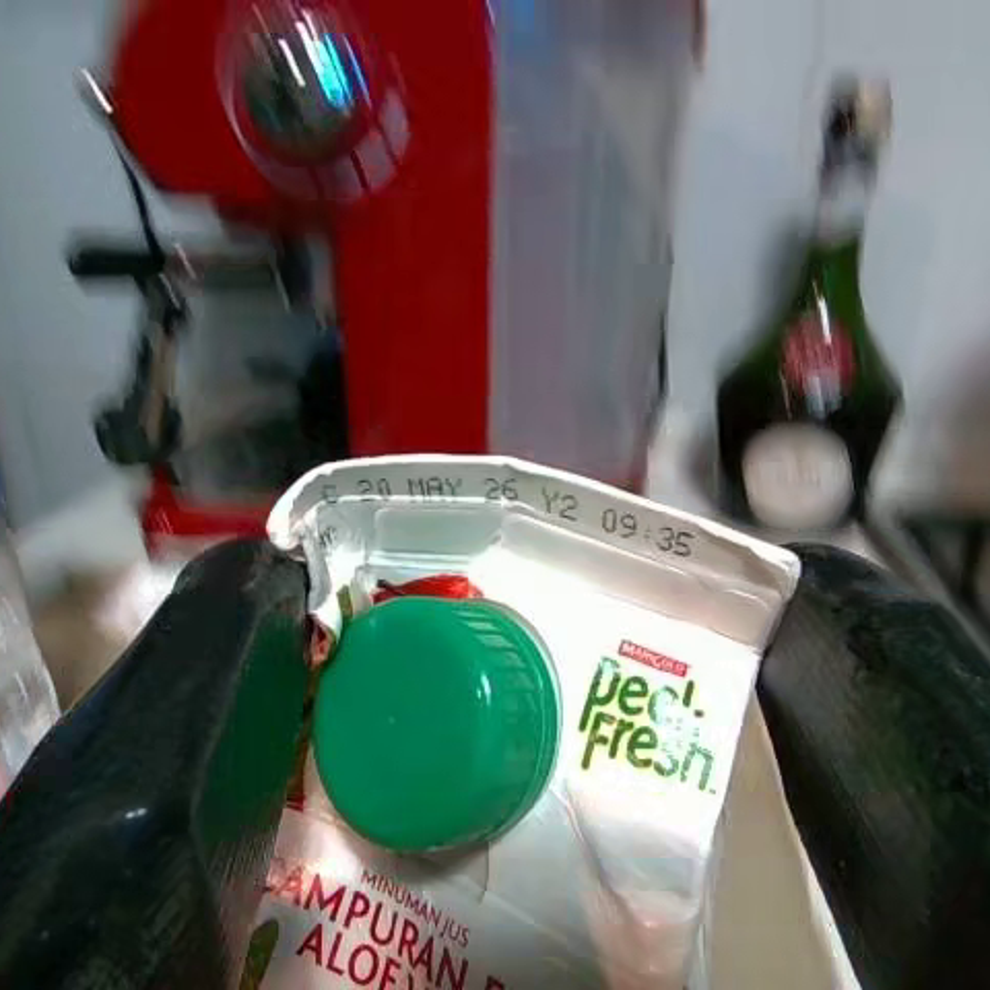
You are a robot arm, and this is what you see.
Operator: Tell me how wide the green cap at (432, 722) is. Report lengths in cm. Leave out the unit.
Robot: 2.6
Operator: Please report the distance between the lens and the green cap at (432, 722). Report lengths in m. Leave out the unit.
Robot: 0.082
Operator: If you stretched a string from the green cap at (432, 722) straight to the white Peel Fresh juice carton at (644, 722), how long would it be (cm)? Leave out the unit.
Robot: 2.4
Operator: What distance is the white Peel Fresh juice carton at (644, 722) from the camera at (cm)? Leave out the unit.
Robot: 9.0
